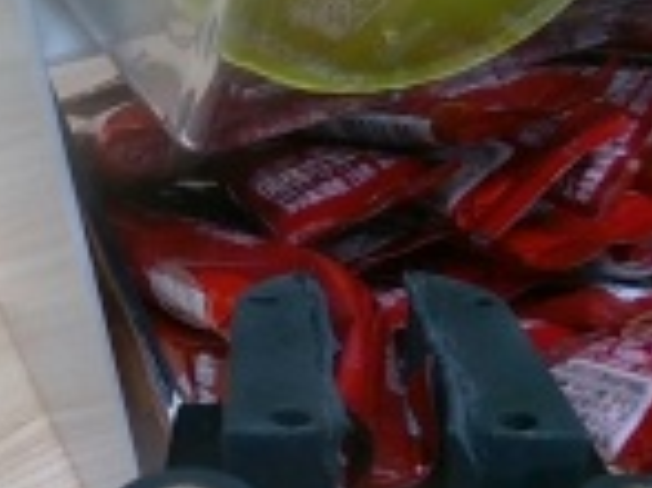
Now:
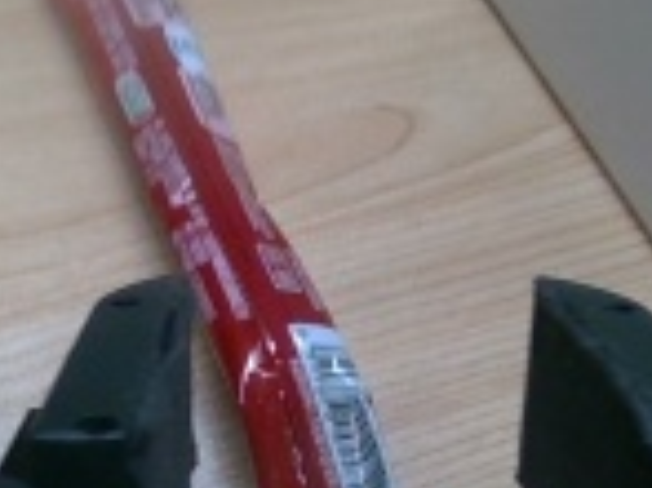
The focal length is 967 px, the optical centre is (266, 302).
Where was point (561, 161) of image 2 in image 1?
[34, 450]
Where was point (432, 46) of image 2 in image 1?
out of view
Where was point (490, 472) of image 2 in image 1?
out of view
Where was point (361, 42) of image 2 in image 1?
out of view
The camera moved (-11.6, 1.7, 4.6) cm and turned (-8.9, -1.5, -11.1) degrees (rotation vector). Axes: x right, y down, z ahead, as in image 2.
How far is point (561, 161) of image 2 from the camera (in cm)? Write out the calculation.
Match in image 1: (34, 450)
Lens distortion: small
Without the rotation = (34, 450) rotated by (8.9, 1.5, 11.1) degrees = (53, 255)
Shift in x = 53 - 561 = -508 px
Pixels from centre = 53 - 266 = -213 px
Depth = (focal length × move right - pixels from centre × move ahead) / shift = (967 × (-11.6) - (-213) × 4.6) / (-508) = (-11217.2 - (-979.8)) / (-508) = -10237.4 / (-508) = 20.2 cm
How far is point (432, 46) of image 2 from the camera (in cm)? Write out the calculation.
Match in image 1: out of view, so can't triangulate
Depth ≈ 21.6 cm
